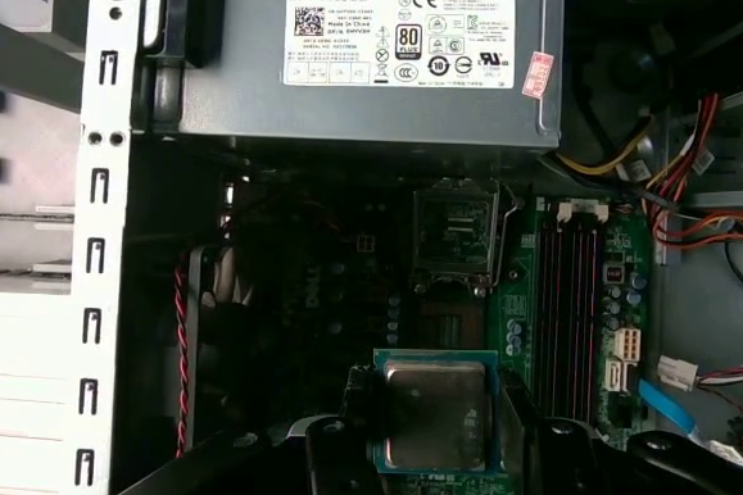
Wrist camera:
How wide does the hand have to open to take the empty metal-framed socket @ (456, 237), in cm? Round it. 5 cm
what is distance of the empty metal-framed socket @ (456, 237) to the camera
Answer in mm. 308 mm
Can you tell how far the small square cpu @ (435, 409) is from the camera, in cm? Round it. 15 cm
